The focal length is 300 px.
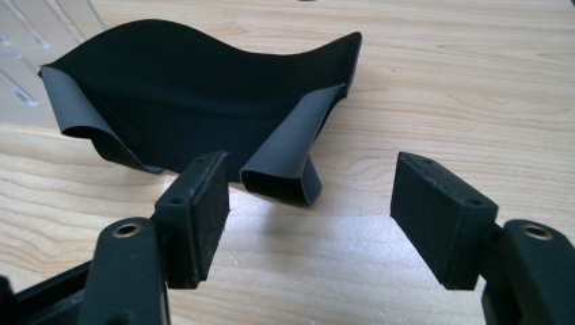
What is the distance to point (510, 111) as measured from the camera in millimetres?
206

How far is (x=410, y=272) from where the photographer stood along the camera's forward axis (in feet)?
0.487

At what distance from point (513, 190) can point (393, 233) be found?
0.257ft

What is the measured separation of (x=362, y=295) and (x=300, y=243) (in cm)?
4.0

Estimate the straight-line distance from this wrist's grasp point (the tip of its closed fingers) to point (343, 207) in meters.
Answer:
0.067

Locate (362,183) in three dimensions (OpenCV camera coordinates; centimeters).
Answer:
(4.6, 1.3, 18.0)

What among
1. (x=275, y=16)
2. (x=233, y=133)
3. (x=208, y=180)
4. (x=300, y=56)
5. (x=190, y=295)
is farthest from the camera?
(x=275, y=16)

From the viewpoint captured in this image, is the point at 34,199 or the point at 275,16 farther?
the point at 275,16

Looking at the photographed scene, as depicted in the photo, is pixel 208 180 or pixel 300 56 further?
pixel 300 56

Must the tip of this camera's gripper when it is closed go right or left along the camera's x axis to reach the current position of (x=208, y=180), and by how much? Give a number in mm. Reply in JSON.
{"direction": "left", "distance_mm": 31}

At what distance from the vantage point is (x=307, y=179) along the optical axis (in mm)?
172

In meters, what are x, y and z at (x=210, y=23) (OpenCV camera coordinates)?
(-0.078, -0.142, 0.300)

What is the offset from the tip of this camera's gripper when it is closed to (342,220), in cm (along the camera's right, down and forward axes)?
(2.2, 2.6, 5.4)

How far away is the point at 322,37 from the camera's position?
0.898 ft

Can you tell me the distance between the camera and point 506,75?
0.228 m

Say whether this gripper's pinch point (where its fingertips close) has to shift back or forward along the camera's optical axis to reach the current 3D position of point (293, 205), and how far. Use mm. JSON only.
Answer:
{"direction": "forward", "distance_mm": 62}

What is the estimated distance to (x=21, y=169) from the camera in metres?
0.203

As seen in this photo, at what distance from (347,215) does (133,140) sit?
0.149 metres

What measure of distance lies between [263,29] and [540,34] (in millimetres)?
245

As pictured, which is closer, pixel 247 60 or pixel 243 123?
pixel 243 123

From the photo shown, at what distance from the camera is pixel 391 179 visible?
180mm

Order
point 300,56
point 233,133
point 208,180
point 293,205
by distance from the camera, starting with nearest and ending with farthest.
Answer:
point 208,180, point 293,205, point 233,133, point 300,56

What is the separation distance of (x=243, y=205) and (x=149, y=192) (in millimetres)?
61

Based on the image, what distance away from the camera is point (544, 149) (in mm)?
186

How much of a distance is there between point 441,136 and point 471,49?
0.108 metres

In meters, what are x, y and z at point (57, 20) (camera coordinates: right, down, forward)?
(-0.170, -0.105, 0.217)

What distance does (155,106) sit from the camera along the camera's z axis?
0.212 meters
